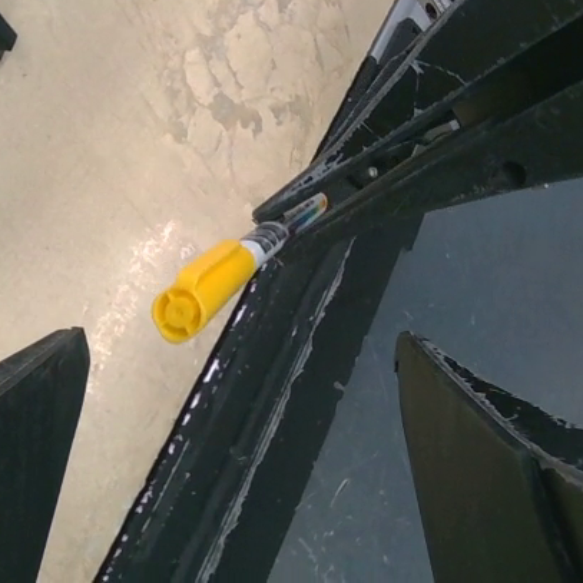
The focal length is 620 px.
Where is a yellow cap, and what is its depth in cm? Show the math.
Position in the image: (218, 274)
Edges: (182, 270), (220, 307)
Size in pixels = √((220 − 182)² + (307 − 270)²) = 53 px
Real size ≈ 1.2 cm
Distance from the camera = focal length × real size / size in pixels = 620 × 1.2 / 53 = 14.0 cm
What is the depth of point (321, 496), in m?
0.455
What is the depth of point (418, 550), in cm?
50.2
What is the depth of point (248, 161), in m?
0.477
